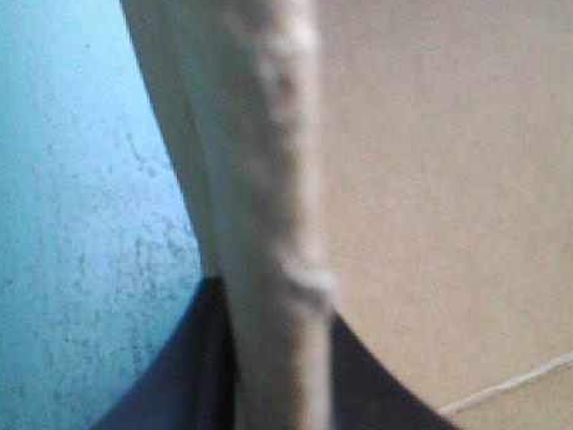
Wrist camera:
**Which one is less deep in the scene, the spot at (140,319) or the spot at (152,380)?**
the spot at (152,380)

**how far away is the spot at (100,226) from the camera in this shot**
36.7 centimetres

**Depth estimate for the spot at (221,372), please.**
8.8 centimetres

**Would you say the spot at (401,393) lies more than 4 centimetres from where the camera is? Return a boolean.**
true

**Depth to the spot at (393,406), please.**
7.7 centimetres

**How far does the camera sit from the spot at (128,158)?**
38.4 centimetres

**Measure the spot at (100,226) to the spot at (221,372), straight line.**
29.8 centimetres

